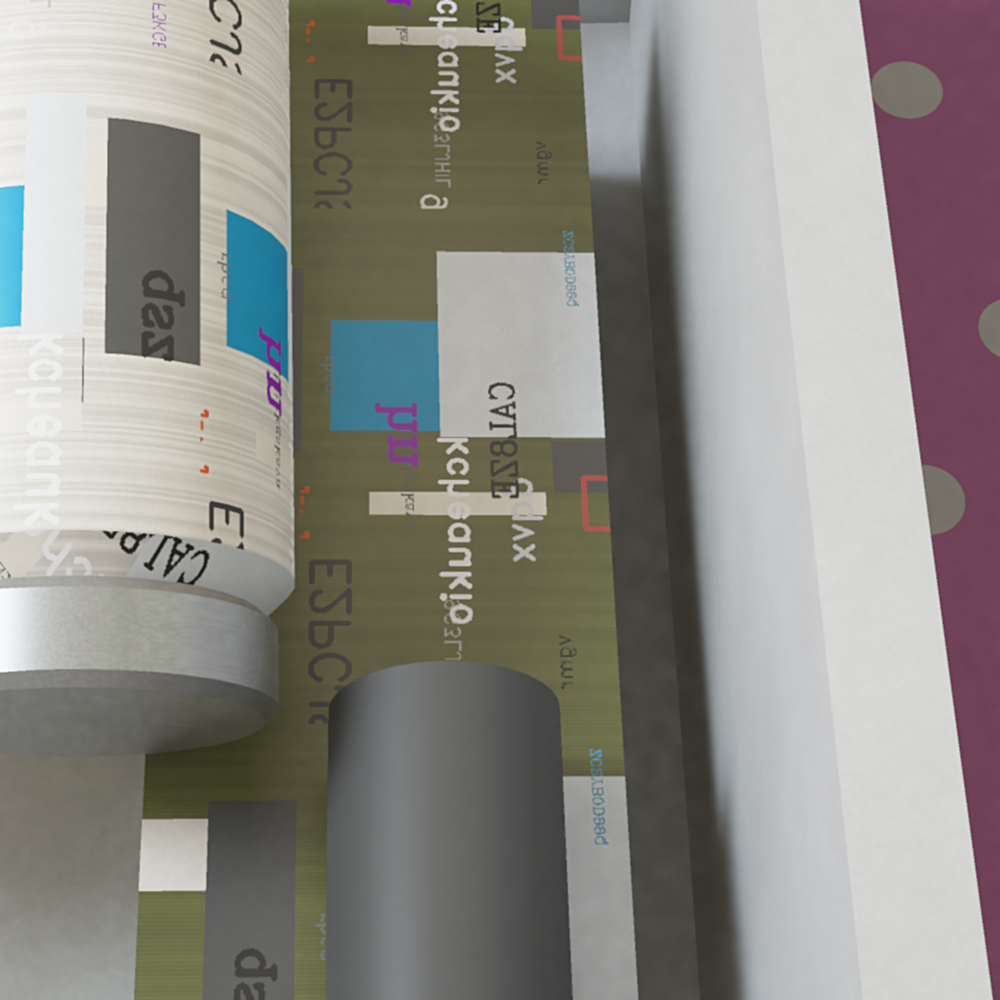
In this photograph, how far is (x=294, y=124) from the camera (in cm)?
40.4

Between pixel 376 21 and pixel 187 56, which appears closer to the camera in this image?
pixel 187 56

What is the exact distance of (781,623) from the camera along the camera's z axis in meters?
0.287

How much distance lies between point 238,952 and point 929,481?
7.41 inches

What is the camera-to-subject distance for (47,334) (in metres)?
0.306

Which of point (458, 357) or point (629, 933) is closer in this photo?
point (629, 933)

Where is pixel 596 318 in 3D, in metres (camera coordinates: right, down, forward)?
(0.016, -0.031, 0.389)

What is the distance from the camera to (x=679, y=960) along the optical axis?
16.01 inches

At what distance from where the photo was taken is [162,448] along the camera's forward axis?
306mm

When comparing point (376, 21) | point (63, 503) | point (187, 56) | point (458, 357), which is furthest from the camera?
point (376, 21)

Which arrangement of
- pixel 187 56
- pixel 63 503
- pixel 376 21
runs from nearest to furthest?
1. pixel 63 503
2. pixel 187 56
3. pixel 376 21

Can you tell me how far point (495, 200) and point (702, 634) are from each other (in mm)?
84

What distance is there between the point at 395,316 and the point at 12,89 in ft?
0.295

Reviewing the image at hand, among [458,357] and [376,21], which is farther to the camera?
[376,21]

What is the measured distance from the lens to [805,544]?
26.5 centimetres

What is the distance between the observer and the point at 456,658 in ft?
1.172

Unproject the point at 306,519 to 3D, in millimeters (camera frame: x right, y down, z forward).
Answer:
(-31, 3, 367)

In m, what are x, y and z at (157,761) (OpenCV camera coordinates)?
(-0.052, 0.040, 0.346)

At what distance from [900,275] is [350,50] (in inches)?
5.27

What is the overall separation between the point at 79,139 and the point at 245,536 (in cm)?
5.9

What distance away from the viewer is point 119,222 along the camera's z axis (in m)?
0.312

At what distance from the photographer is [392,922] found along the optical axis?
0.302 metres

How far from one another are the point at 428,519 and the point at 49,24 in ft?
0.327
